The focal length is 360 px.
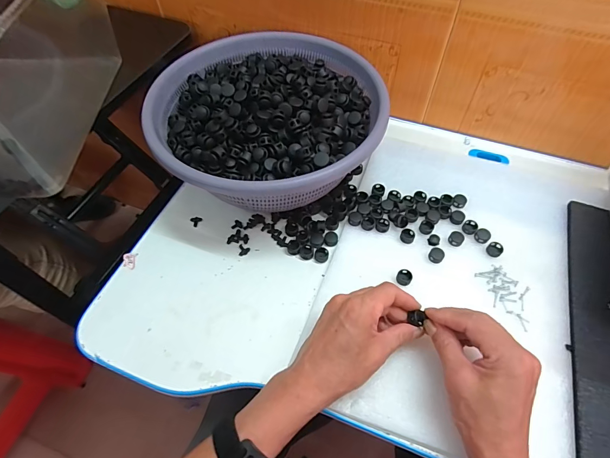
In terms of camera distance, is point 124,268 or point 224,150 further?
point 124,268

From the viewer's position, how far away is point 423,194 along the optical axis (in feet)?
1.527

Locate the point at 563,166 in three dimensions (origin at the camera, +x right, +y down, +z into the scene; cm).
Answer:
(36.7, -8.9, 50.3)

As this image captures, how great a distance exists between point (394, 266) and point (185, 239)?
0.263 m

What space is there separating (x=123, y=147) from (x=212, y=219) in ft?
0.868

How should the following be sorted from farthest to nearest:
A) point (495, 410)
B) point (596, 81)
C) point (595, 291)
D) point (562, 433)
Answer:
1. point (596, 81)
2. point (595, 291)
3. point (562, 433)
4. point (495, 410)

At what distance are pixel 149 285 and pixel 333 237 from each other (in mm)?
229

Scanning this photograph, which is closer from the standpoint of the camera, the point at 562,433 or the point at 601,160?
the point at 562,433

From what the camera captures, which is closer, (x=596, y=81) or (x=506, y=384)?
(x=506, y=384)

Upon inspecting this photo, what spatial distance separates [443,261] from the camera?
420mm

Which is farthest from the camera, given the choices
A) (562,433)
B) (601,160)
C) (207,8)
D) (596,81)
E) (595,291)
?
(207,8)

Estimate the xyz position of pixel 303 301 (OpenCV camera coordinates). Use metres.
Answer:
(-0.002, 0.082, 0.406)

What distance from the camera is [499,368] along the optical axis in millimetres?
277

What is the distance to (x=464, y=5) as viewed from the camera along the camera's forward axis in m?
0.425

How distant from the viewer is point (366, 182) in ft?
1.596

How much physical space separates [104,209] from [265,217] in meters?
1.004

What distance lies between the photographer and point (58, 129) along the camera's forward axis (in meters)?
0.421

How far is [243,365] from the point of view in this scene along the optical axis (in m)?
0.372

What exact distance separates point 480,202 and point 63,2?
0.737 metres

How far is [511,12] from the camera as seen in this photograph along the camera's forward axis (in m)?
0.412

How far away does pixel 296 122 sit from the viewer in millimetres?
398

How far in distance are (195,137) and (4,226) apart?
0.425 m

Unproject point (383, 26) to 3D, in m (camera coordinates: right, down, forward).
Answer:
(0.106, -0.272, 0.479)
